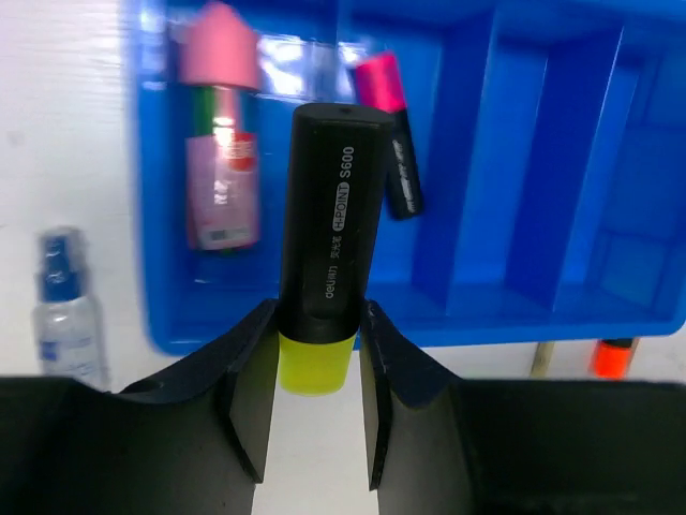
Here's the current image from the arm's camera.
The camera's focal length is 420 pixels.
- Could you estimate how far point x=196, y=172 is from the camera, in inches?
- Depth: 8.8in.
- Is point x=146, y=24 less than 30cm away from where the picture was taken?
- yes
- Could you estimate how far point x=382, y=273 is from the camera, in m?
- Close to 0.310m.
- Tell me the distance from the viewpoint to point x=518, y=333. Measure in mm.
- 258mm, roughly.
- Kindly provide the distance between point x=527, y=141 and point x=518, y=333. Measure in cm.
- Looks like 14.3cm.
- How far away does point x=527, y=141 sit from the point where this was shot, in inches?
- I'd estimate 12.0in.
